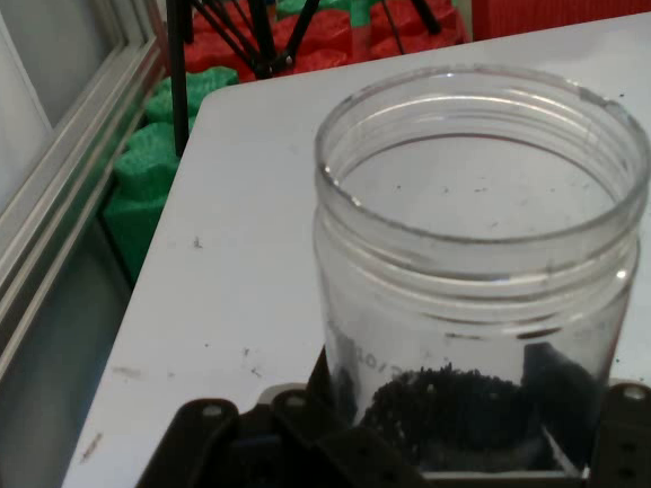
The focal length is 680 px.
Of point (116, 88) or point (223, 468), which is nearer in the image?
point (223, 468)

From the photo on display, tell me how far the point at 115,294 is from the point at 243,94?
36.0 centimetres

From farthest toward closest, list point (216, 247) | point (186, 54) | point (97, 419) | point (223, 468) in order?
1. point (186, 54)
2. point (216, 247)
3. point (97, 419)
4. point (223, 468)

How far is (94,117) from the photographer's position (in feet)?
2.590

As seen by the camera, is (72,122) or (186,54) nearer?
(72,122)

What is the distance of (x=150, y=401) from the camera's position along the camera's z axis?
39.4cm

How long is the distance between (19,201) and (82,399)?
0.871 feet

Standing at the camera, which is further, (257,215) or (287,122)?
(287,122)

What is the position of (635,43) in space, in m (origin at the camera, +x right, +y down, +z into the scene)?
(0.289, -0.187, 0.649)

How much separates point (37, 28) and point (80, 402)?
0.444m

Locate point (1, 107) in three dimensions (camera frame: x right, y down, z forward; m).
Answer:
(-0.340, -0.143, 0.717)

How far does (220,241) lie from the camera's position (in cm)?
51.1

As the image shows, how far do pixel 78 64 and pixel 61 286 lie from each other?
0.995ft

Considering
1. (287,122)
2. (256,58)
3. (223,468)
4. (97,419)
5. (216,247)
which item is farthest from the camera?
(256,58)

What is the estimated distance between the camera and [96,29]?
964 mm

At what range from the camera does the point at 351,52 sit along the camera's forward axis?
3.139ft

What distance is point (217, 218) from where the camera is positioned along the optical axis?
1.765 ft

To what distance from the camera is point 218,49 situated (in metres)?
0.993

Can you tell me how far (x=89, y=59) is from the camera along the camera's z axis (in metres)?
0.928

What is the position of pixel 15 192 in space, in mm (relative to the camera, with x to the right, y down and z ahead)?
(-306, -51, 674)

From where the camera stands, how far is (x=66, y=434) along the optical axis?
753mm

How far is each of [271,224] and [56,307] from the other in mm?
374

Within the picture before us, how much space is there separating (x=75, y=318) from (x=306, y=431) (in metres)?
0.742
